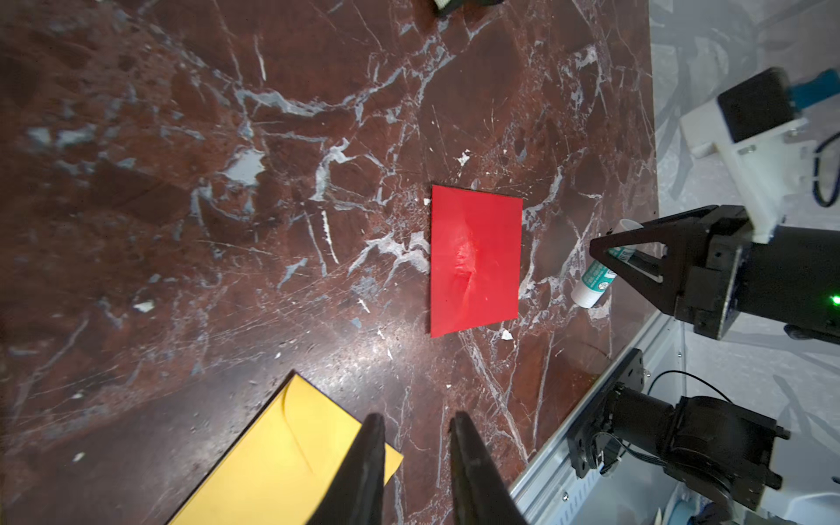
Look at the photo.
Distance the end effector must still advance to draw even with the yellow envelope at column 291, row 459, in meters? Something like 0.045 meters.
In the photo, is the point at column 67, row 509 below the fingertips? Yes.
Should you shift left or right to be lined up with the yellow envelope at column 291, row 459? From what I can see, left.
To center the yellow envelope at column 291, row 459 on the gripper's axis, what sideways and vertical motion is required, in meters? The sideways and vertical offset from the gripper's axis to the yellow envelope at column 291, row 459 is 0.076 meters left and 0.091 meters down.
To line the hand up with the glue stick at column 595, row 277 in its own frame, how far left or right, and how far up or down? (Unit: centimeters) Aligning the claw with the glue stick at column 595, row 277 in the end effector's frame takes 17.1 centimeters right and 5.4 centimeters down.
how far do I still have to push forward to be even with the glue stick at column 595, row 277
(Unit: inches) 7.3 inches forward.
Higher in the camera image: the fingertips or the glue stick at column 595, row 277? In the camera image, the glue stick at column 595, row 277 appears higher than the fingertips.
